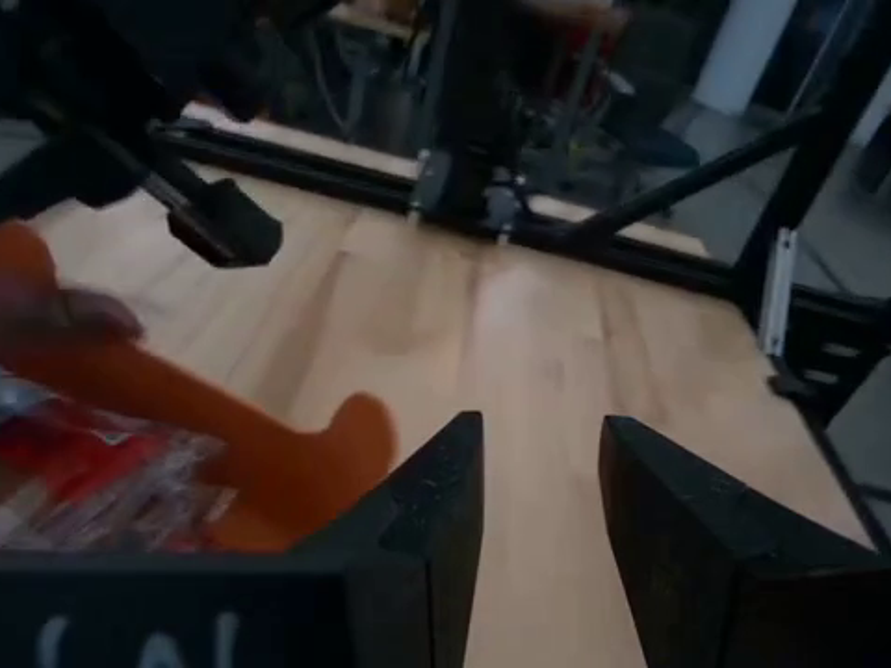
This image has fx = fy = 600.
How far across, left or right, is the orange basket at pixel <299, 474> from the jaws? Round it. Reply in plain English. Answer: To be in line with the orange basket at pixel <299, 474>, the fingertips should slide 4 in to the left.
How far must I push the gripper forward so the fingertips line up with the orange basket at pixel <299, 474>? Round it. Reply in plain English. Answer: Along where the gripper points, the separation between its tips and the orange basket at pixel <299, 474> is 7 in.
